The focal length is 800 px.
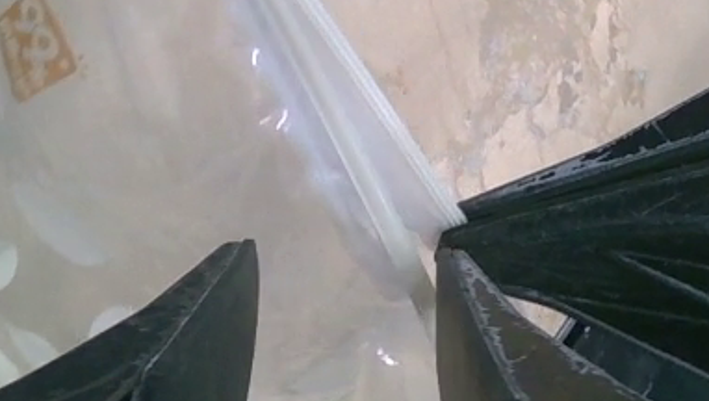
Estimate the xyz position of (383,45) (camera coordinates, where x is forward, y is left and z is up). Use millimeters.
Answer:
(450, -16, 88)

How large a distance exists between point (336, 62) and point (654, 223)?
0.07 meters

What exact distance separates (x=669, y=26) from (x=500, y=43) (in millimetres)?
162

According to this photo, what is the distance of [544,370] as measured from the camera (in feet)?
0.30

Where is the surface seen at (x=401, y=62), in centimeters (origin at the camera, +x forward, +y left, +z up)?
(45.4, -2.7, 8.0)

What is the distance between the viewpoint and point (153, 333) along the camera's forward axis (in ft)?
0.34

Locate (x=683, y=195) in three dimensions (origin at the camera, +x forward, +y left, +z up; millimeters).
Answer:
(151, -63, 1)

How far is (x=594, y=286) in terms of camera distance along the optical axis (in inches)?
6.93

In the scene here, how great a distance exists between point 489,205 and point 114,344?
96 millimetres

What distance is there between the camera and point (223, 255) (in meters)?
0.14

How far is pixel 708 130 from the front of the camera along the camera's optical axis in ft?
0.51

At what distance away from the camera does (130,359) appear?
94 millimetres

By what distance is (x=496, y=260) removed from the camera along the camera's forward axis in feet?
0.57

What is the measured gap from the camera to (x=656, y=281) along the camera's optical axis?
0.556 feet

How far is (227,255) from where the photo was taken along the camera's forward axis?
5.38 inches
